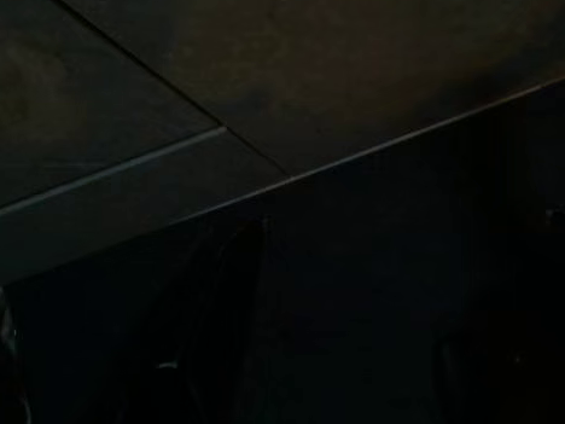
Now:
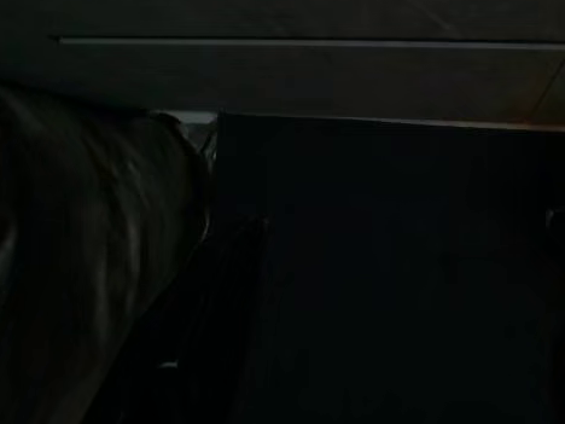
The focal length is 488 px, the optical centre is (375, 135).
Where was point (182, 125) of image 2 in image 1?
out of view
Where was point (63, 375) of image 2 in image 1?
out of view
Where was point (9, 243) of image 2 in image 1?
out of view
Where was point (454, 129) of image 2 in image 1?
[243, 206]
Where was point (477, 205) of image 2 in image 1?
[291, 271]
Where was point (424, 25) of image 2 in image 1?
[61, 170]
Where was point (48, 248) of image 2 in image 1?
out of view
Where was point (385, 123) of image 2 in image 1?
[175, 227]
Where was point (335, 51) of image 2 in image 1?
[13, 214]
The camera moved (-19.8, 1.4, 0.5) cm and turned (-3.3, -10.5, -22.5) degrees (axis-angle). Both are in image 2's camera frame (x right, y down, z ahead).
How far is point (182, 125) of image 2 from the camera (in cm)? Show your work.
Same point in image 1: out of view, so can't triangulate
Depth by eye ~ 83.2 cm
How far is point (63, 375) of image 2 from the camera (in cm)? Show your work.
Same point in image 1: out of view, so can't triangulate
Depth by eye ~ 53.4 cm
